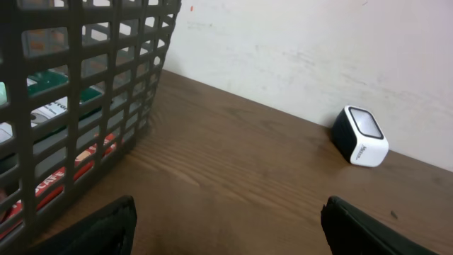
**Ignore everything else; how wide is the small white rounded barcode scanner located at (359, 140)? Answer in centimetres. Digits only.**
13.7

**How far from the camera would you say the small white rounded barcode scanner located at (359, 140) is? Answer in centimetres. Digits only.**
46.9

